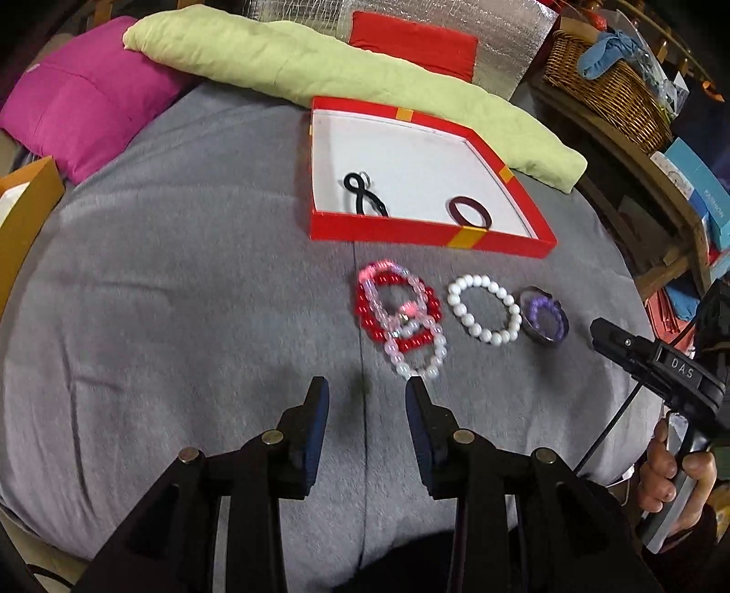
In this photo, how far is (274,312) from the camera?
0.168m

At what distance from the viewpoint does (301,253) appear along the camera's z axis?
19.6 centimetres

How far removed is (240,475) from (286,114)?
408 millimetres

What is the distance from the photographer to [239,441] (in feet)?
0.420

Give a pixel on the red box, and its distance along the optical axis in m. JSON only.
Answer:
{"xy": [429, 231], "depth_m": 0.216}

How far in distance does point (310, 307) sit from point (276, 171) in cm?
15.6

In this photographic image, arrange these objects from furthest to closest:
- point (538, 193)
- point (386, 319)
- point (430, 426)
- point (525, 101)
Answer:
point (525, 101)
point (538, 193)
point (386, 319)
point (430, 426)

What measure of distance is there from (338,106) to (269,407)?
0.390 meters

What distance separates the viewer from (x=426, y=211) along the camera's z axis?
25.4 cm

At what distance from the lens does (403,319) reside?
17.8 centimetres

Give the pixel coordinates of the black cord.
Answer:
(365, 199)

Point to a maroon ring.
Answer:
(470,212)

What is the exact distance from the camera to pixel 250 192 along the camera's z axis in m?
0.215

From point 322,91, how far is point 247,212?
24.3 cm

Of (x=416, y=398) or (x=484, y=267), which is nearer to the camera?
(x=416, y=398)

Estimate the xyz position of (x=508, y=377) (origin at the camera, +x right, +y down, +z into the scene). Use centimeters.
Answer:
(10.8, 4.9, 18.7)

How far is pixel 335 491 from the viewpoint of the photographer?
13.0 cm

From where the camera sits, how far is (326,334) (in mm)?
170

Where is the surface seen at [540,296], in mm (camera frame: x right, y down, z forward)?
(174, -16, 236)

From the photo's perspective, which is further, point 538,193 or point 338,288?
point 538,193
